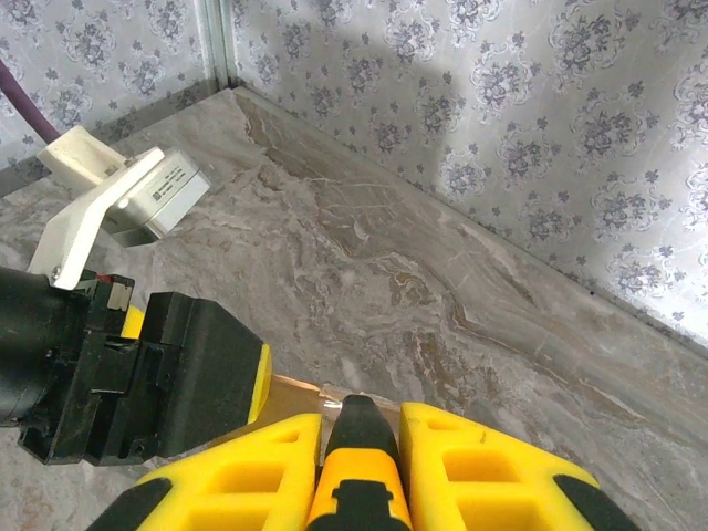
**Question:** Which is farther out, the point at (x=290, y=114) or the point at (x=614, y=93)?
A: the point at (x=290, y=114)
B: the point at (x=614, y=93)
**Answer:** A

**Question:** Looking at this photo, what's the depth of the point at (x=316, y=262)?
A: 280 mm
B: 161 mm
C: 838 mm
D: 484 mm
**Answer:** D

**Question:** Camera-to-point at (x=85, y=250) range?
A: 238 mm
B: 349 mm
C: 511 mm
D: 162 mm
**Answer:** D

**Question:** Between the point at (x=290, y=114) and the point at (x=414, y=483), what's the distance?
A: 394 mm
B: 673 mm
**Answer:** B

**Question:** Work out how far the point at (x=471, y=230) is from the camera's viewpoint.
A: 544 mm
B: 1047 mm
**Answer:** A

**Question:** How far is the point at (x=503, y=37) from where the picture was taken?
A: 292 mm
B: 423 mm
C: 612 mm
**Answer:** B

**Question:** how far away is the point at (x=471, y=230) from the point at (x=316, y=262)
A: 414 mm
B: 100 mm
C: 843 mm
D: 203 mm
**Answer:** D

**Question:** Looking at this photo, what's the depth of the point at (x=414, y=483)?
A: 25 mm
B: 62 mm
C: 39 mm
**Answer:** B

